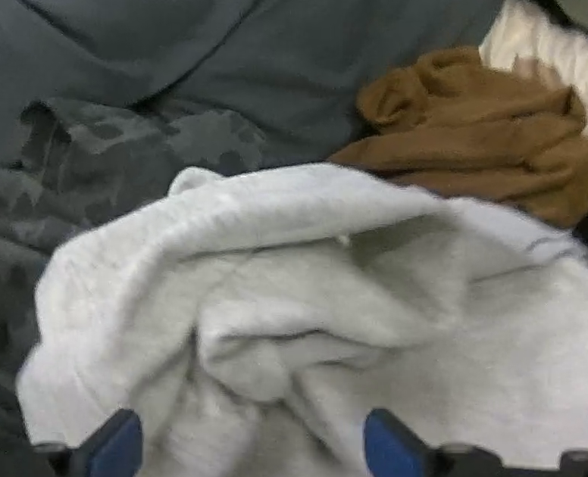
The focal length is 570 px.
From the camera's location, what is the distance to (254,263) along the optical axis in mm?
258

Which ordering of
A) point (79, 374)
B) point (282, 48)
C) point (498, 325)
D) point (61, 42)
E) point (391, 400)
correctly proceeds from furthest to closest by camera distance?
point (282, 48) > point (61, 42) > point (498, 325) > point (391, 400) > point (79, 374)

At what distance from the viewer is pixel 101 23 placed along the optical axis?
410 mm

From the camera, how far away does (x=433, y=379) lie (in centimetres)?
28.8

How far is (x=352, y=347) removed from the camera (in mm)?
269

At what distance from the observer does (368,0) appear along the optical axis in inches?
20.69

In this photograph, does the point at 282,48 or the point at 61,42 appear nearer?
the point at 61,42

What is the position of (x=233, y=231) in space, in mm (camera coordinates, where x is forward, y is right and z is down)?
(253, -27, -3)

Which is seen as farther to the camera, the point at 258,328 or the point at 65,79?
the point at 65,79

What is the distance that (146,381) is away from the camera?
0.226 meters

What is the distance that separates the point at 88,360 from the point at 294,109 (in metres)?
0.352

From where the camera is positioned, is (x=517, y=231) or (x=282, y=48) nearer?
(x=517, y=231)

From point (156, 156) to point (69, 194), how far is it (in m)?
0.068

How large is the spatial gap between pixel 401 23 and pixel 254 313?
418 millimetres

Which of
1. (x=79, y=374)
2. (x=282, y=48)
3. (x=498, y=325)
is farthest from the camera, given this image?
(x=282, y=48)

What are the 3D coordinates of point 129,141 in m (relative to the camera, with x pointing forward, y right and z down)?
(0.390, -0.117, -0.071)

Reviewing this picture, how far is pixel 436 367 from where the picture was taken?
296 millimetres

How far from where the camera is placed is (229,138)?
43.6 centimetres

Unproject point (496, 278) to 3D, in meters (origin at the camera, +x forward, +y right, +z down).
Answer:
(0.355, 0.134, 0.024)

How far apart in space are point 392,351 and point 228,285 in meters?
0.091

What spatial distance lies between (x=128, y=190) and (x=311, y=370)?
192 millimetres

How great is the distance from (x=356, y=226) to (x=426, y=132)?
0.762ft

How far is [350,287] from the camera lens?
26.8cm
